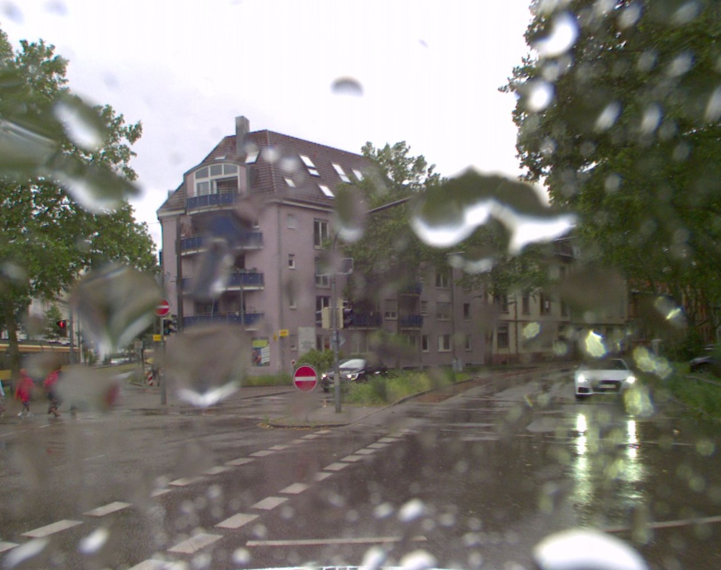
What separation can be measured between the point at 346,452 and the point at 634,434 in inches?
231

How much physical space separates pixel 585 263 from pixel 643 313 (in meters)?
16.6

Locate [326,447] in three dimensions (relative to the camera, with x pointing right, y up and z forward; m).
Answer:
(-0.78, -3.66, 12.52)

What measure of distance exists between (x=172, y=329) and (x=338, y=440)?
9419 mm

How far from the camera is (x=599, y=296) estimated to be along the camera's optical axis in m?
70.1

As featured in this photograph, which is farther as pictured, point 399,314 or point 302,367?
point 399,314

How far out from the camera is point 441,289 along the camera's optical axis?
50.1 meters

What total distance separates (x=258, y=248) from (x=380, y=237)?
829 centimetres

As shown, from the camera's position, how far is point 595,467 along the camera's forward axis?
751cm

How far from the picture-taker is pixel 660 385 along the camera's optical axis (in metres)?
20.9

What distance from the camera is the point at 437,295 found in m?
49.7

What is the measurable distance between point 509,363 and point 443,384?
1292 inches

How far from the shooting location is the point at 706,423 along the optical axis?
13.5 m

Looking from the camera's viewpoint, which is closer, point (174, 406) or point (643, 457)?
point (643, 457)

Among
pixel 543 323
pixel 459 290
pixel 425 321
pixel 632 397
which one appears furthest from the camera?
pixel 543 323

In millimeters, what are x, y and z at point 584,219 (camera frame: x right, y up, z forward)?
(9767, 2723, 25871)

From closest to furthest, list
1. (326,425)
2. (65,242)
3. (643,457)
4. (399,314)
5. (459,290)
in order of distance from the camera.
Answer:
(643,457)
(326,425)
(65,242)
(399,314)
(459,290)

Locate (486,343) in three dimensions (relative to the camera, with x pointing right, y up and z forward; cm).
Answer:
(1180, -559, 5393)

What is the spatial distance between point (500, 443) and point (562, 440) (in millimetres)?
1176

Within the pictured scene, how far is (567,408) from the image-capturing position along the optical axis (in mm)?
15389

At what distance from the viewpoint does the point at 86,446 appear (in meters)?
9.88

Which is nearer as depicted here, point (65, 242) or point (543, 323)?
point (65, 242)

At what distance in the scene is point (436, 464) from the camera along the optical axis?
784cm
